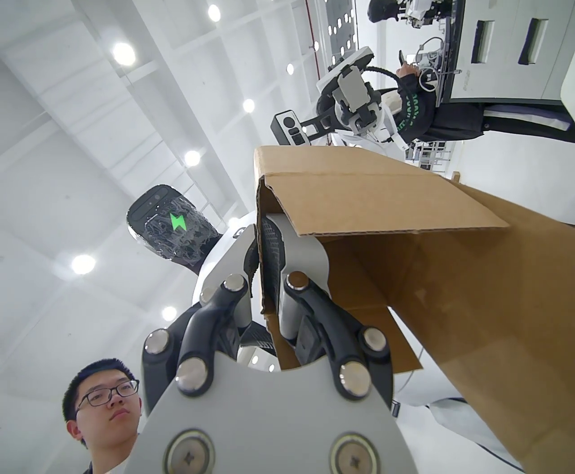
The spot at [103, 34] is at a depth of 2.29 m.
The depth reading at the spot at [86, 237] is 2.43 m.
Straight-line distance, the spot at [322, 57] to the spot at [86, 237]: 6.56 m.
